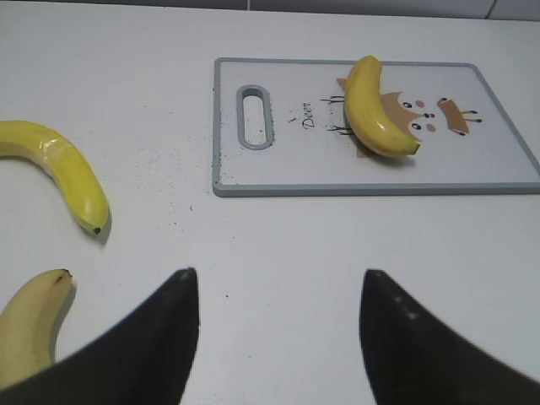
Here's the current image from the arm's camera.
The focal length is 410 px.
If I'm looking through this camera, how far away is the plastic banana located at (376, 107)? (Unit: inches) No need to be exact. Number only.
17
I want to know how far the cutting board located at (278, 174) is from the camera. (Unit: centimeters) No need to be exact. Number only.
43
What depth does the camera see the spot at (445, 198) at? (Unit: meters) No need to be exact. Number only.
0.43
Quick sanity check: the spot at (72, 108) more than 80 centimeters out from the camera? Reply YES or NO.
NO
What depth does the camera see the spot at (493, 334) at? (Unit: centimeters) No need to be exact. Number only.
34
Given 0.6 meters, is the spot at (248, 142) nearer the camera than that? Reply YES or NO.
YES
